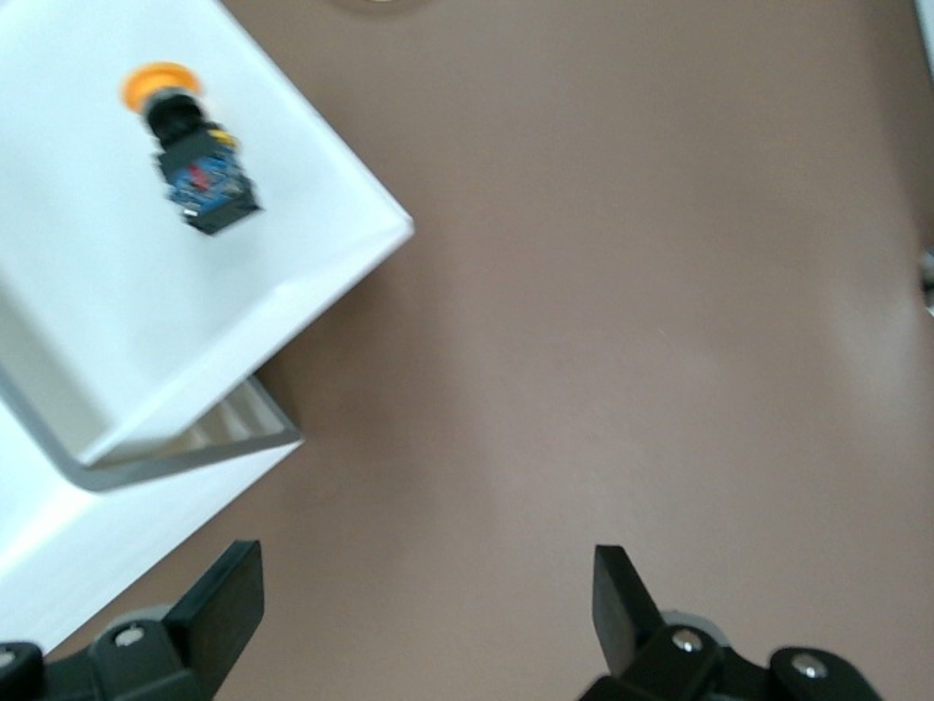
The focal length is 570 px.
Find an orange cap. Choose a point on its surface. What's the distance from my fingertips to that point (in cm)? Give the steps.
Where the fingertips would meet: pixel (433, 558), depth ≈ 16.4 cm
Orange cap: pixel (151, 79), depth ≈ 28.2 cm
Ahead = object depth - fingertip depth = 28.2 - 16.4 = 11.8 cm
Right of the fingertips ≈ -15.0 cm
Down from the fingertips ≈ -19.7 cm
Straight-line distance = √(ahead² + right² + down²) = √(11.8² + (-15.0)² + (-19.7)²) = 27.4 cm
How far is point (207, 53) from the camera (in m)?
0.313
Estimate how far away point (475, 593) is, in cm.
48.9
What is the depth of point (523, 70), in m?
0.519
